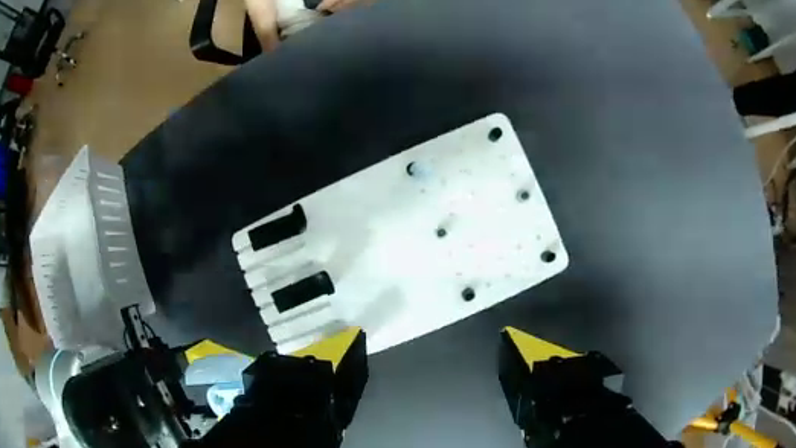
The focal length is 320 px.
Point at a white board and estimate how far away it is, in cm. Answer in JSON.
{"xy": [378, 253], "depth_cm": 28.2}
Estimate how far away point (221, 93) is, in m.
0.288
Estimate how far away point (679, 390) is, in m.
0.297
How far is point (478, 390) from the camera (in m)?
0.288
